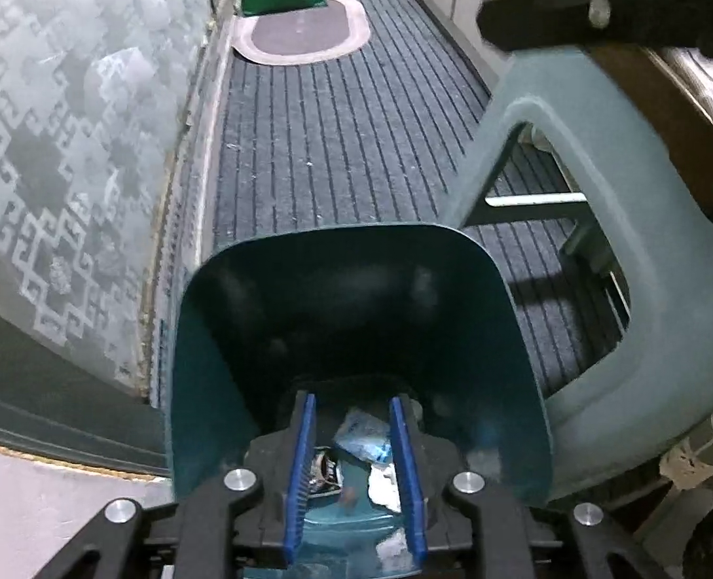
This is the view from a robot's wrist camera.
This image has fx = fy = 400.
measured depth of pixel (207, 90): 68.1 cm
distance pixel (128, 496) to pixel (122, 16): 48.6 cm
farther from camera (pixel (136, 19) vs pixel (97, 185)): pixel (136, 19)
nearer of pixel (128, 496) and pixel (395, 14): pixel (128, 496)
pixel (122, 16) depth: 32.4 cm
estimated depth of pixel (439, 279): 32.5 cm
